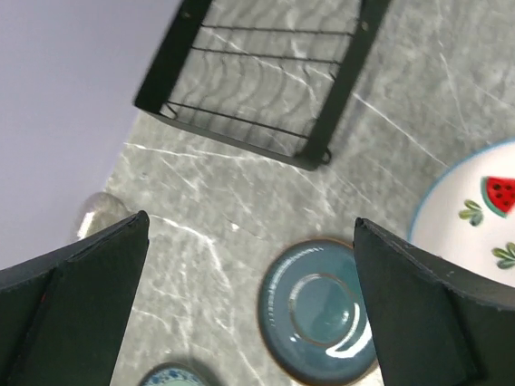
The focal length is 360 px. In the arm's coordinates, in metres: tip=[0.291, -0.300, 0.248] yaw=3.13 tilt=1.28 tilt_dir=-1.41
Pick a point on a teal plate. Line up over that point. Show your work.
Teal plate: at (170, 379)
Where the gripper would land: (384, 274)
Gap right in the picture: about -0.261 m
Gap up in the picture: about -0.113 m
Picture right, in the arm's axes = (cos(yaw), sin(yaw)) = (cos(3.13), sin(3.13)) = (-1.000, 0.012)
Picture up, in the arm's axes = (-sin(yaw), cos(yaw)) = (-0.012, -1.000)
Move = gap right * picture right + gap up * picture up = -0.261 * (-1.000, 0.012) + (-0.113) * (-0.012, -1.000) = (0.262, 0.110) m
Goal = tip + move = (0.291, -0.300) + (0.262, 0.110) = (0.553, -0.190) m
Distance to move = sqrt(0.262^2 + 0.110^2) = 0.284 m
Lined up already (within 0.02 m)? 0.284 >= 0.02, so no
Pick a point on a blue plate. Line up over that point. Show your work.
Blue plate: at (315, 328)
Where the gripper would land: (384, 274)
Gap right in the picture: about -0.072 m
Gap up in the picture: about -0.050 m
Picture right, in the arm's axes = (cos(yaw), sin(yaw)) = (cos(3.13), sin(3.13)) = (-1.000, 0.012)
Picture up, in the arm's axes = (-sin(yaw), cos(yaw)) = (-0.012, -1.000)
Move = gap right * picture right + gap up * picture up = -0.072 * (-1.000, 0.012) + (-0.050) * (-0.012, -1.000) = (0.073, 0.049) m
Goal = tip + move = (0.291, -0.300) + (0.073, 0.049) = (0.364, -0.251) m
Distance to move = sqrt(0.073^2 + 0.049^2) = 0.088 m
Lined up already (within 0.02 m)? 0.088 >= 0.02, so no
